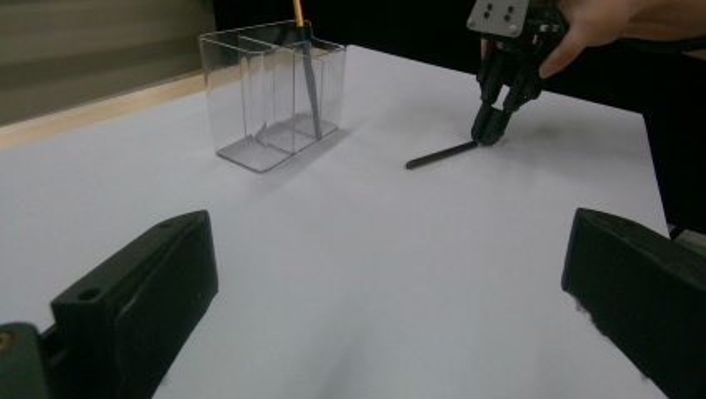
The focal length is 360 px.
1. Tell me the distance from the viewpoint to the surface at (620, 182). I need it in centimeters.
36.0 centimeters
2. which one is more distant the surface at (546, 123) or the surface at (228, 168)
the surface at (546, 123)
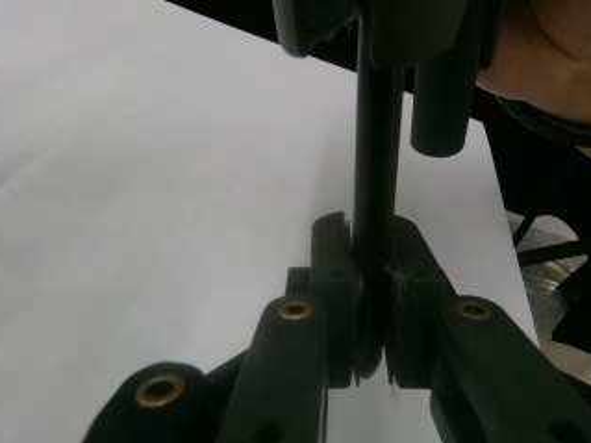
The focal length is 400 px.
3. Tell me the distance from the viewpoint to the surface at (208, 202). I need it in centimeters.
23.3 centimeters
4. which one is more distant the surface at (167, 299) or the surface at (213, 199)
the surface at (213, 199)
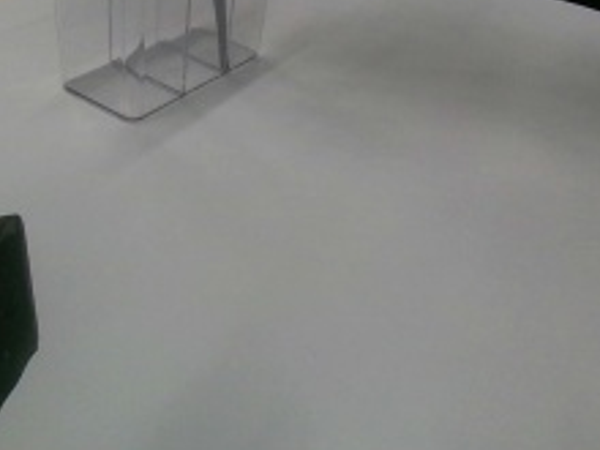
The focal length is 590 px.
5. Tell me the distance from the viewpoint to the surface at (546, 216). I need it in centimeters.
31.6 centimeters
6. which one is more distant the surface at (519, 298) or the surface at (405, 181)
the surface at (405, 181)
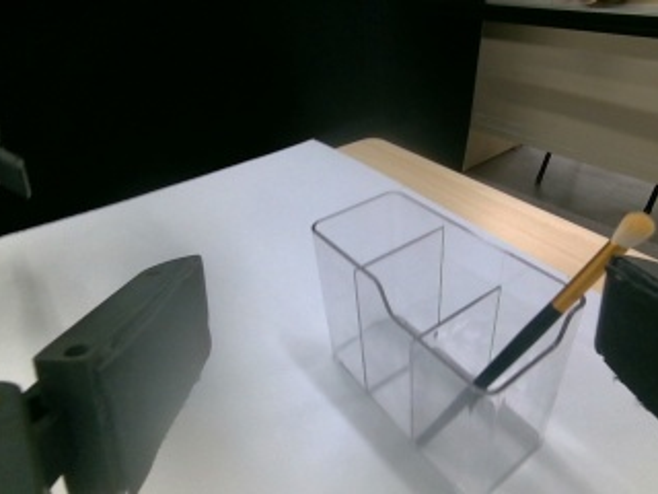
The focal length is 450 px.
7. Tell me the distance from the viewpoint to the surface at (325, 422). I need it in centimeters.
25.5 centimeters
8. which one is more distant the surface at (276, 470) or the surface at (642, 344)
the surface at (276, 470)
